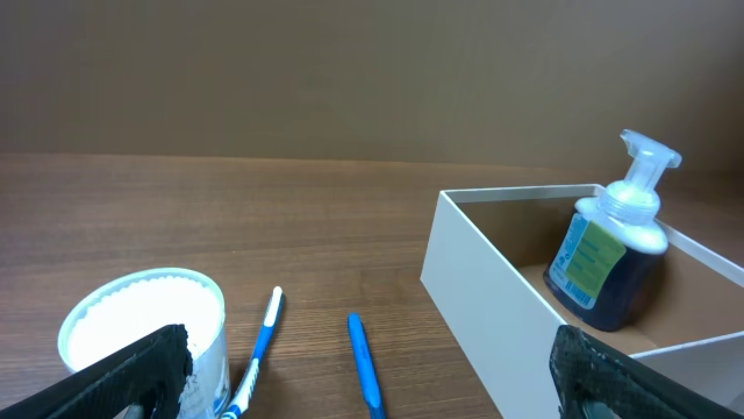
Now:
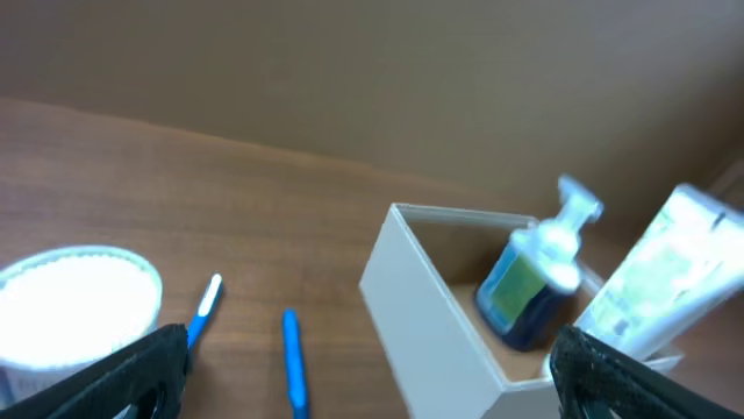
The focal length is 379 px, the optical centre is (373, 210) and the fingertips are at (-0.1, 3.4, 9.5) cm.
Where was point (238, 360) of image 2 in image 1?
[308, 366]
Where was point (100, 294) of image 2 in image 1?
[168, 312]
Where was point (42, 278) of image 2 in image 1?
[117, 304]
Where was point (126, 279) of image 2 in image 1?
[189, 296]
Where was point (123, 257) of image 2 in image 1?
[186, 277]
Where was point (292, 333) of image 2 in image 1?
[358, 335]
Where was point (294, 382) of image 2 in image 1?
[367, 383]
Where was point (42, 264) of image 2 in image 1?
[116, 291]
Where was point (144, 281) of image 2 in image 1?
[207, 296]
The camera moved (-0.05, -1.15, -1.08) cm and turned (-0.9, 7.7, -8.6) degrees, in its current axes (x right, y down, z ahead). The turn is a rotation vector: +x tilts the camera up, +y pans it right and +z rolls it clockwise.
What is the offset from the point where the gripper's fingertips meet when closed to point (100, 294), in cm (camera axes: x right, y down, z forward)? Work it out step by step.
Match in image 1: (168, 312)
Lens distortion: small
Corrected for the turn = (168, 312) rotated by (0.9, -7.7, 8.6) degrees = (83, 276)
Shift in y = 276 - 294 = -18 px
Pixels from centre = 276 - 210 = 66 px
Depth = (focal length * move down - pixels from centre * move ahead) / shift = (379 * (-1.15) - 66 * (-1.08)) / (-18) = (-435.85 - (-71.28)) / (-18) = -364.57 / (-18) = 20.3 cm
Right of the camera: about -14.8 cm
Down from the camera: about 4.6 cm
Offset = (right, down, depth) - fingertips = (-14.8, 4.6, 20.3) - (-0.1, 3.4, 9.5) = (-14.7, 1.2, 10.8) cm
Is that point where the fingertips would close? no
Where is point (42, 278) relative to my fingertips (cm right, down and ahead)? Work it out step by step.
Match in image 1: (117, 304)
Lens distortion: small
Corrected for the turn = (117, 304) rotated by (0.9, -7.7, 8.6) degrees = (23, 260)
Shift in x = 23 - 42 = -19 px
Pixels from centre = 23 - 373 = -350 px
Depth = (focal length * move right - pixels from centre * move ahead) / shift = (379 * (-0.05) - (-350) * (-1.08)) / (-19) = (-18.95 - 378) / (-19) = -396.95 / (-19) = 20.9 cm
Right of the camera: about -18.5 cm
Down from the camera: about 3.8 cm
Offset = (right, down, depth) - fingertips = (-18.5, 3.8, 20.9) - (-0.1, 3.4, 9.5) = (-18.4, 0.4, 11.4) cm
Is that point where the fingertips would close? no
